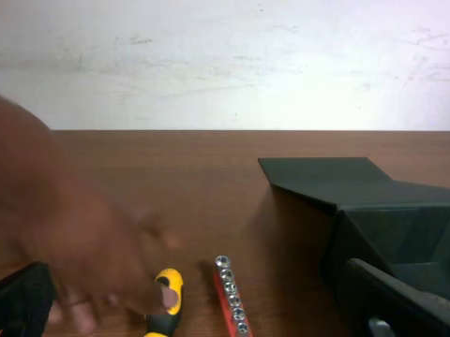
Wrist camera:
To bring the fingertips to the yellow-and-black screwdriver, the gripper must move 0.029 meters left, 0.151 meters down and 0.098 meters forward.
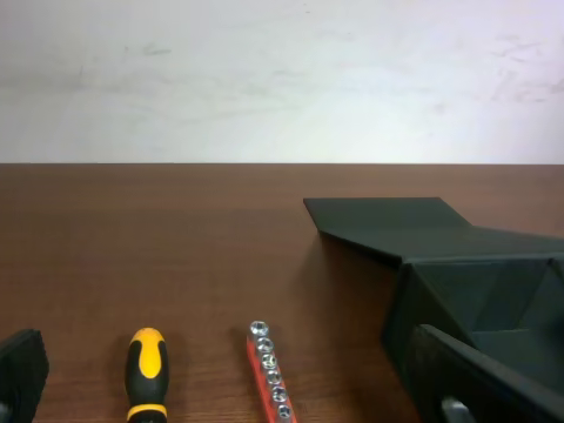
To bring the fingertips to the yellow-and-black screwdriver, the gripper must move 0.055 meters left, 0.139 meters down and 0.106 meters forward.
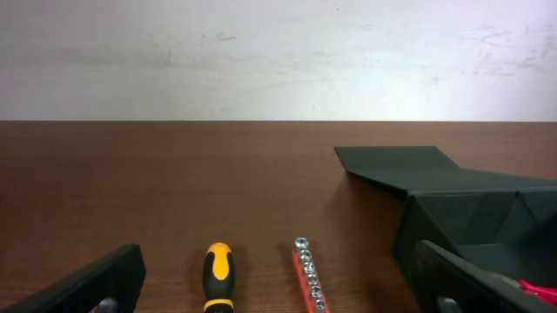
To bring the fingertips to the yellow-and-black screwdriver, the gripper must move 0.054 meters left, 0.137 meters down and 0.110 meters forward.
